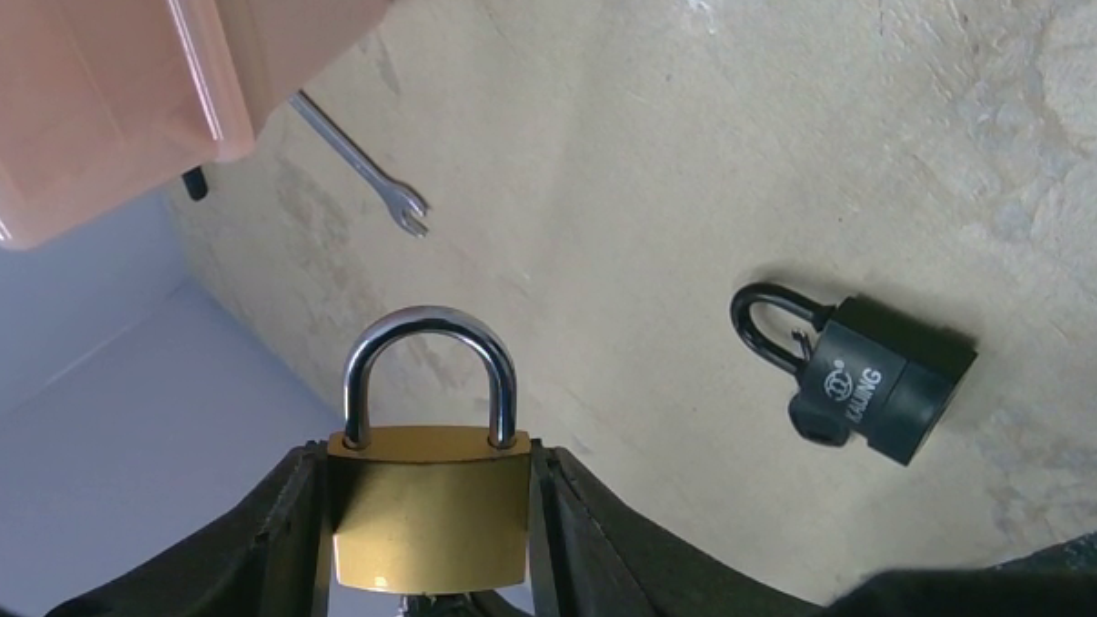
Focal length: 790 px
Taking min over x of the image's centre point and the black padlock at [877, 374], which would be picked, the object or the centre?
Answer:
the centre
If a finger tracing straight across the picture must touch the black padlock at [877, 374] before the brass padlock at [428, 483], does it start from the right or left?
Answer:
right
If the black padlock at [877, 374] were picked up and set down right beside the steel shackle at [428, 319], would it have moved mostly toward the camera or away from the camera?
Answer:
toward the camera
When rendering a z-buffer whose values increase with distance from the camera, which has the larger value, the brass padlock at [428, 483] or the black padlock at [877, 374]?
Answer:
the black padlock
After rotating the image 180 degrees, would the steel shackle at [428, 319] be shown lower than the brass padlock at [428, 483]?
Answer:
yes
